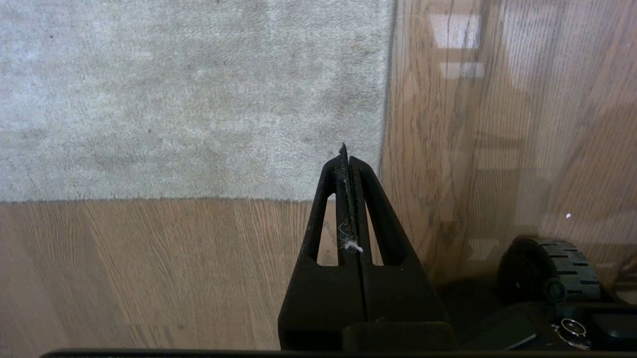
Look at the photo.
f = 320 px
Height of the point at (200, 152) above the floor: 1.6cm
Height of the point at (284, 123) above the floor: 2.0cm
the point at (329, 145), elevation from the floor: 2.5cm
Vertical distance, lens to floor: 46.0cm
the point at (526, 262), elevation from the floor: 6.4cm
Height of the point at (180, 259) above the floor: 0.0cm
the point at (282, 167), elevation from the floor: 2.5cm
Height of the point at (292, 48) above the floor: 1.5cm
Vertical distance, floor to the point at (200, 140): 1.5cm
